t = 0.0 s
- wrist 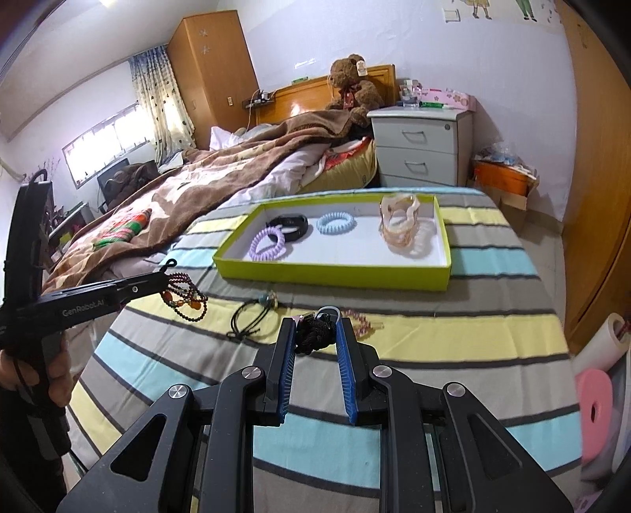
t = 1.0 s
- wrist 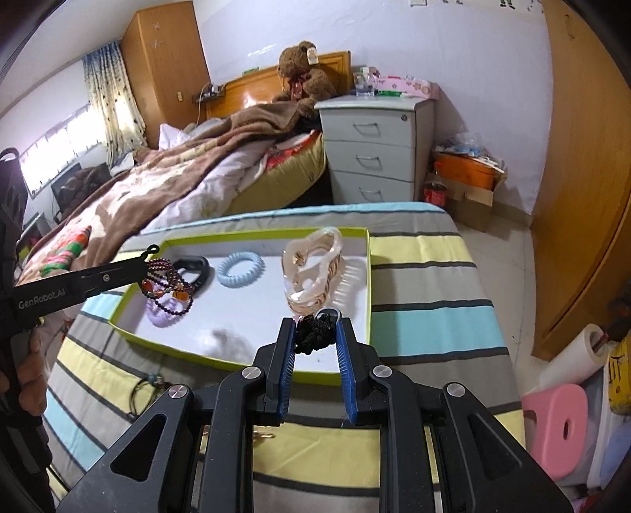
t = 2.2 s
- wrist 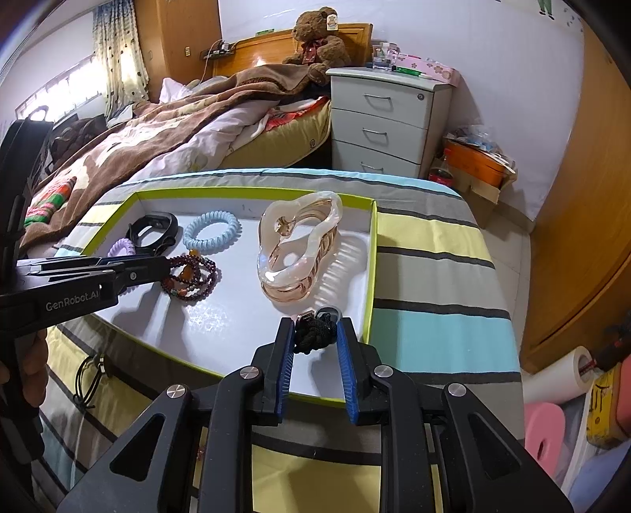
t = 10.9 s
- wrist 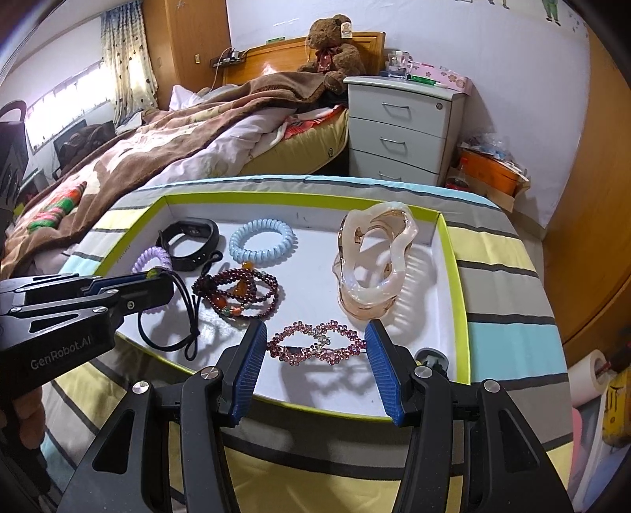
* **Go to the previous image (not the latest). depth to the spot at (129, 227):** 20 centimeters.
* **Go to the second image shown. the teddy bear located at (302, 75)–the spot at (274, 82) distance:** 51 centimeters.
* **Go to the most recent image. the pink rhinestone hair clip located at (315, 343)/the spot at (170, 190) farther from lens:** The spot at (170, 190).
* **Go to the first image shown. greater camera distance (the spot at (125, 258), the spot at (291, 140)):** The spot at (291, 140).
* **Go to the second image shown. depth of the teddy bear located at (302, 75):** 89 centimeters.
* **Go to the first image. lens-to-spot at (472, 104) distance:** 81 centimeters.
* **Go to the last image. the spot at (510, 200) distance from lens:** 73 centimeters.
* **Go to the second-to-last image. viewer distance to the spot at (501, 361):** 12 centimeters.
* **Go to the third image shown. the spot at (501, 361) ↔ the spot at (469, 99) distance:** 118 centimeters.
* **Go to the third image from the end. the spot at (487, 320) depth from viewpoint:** 17 centimeters.
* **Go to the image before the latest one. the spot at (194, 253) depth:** 18 centimeters.
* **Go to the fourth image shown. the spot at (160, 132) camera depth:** 94 centimeters.
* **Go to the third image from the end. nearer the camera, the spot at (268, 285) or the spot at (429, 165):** The spot at (268, 285).
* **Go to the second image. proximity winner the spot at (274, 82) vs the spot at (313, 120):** The spot at (313, 120).
